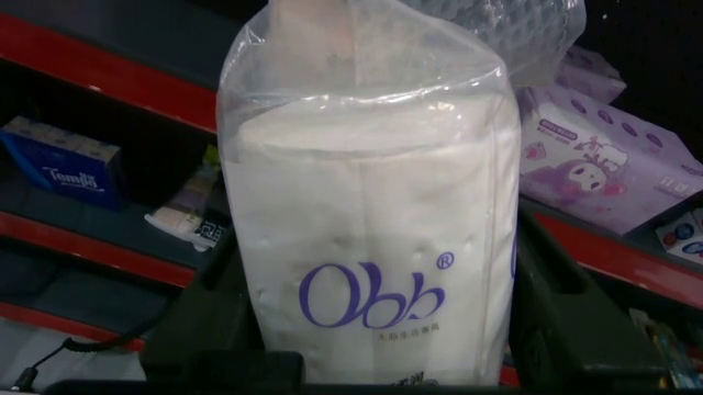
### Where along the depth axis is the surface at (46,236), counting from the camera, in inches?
24.5 inches.

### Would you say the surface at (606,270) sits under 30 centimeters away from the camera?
Nope.

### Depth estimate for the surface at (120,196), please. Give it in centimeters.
63.7 centimeters.

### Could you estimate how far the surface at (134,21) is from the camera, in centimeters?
33.9 centimeters.

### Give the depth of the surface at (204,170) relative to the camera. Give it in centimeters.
74.1 centimeters.

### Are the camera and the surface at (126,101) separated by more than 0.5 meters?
Nope.

